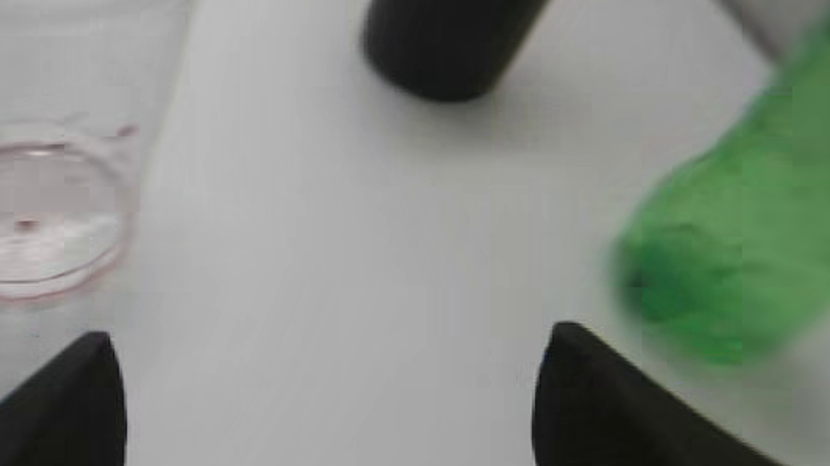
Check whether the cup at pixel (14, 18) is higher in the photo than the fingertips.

yes

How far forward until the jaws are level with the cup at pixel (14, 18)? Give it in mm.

43

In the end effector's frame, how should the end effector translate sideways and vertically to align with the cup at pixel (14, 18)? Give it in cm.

left: 5.6, then up: 5.1

